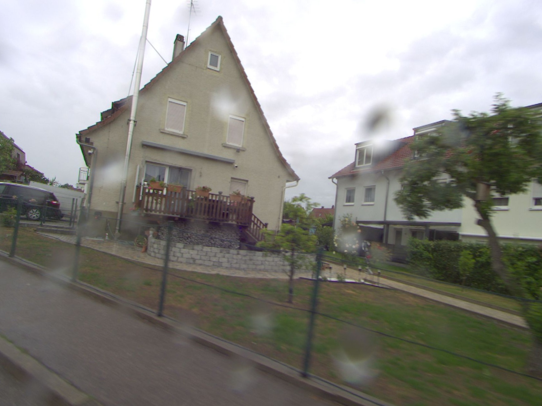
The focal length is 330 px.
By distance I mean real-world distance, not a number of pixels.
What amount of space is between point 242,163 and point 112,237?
6.28 meters

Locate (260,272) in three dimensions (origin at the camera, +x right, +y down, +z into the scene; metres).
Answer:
(-0.31, 1.98, 9.88)

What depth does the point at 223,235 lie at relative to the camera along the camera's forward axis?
41.0 ft

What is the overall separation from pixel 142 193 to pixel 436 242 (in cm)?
1191

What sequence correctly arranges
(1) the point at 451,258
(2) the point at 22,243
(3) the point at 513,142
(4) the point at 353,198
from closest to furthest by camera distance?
1. (3) the point at 513,142
2. (2) the point at 22,243
3. (1) the point at 451,258
4. (4) the point at 353,198

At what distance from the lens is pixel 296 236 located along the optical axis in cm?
634

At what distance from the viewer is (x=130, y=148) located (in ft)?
42.2

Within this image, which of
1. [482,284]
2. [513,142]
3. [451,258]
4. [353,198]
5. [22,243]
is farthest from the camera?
[353,198]

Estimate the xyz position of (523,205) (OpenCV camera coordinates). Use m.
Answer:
(10.97, 0.12, 14.80)

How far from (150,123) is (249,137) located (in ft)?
14.5

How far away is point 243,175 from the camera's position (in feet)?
50.8

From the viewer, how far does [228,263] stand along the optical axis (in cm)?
962

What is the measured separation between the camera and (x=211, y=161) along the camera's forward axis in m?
14.8

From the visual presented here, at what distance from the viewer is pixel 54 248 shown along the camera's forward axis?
8.71m

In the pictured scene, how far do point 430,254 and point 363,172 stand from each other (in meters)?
9.85

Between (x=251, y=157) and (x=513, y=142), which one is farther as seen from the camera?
(x=251, y=157)

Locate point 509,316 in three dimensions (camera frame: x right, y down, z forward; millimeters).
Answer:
(5697, 2612, 8044)

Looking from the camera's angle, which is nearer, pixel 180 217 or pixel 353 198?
pixel 180 217

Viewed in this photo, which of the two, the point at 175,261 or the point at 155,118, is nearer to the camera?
the point at 175,261

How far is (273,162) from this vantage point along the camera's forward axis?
53.2 feet

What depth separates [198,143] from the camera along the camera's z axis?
14523mm

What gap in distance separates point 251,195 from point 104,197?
20.3 ft

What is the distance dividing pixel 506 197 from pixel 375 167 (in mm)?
17478
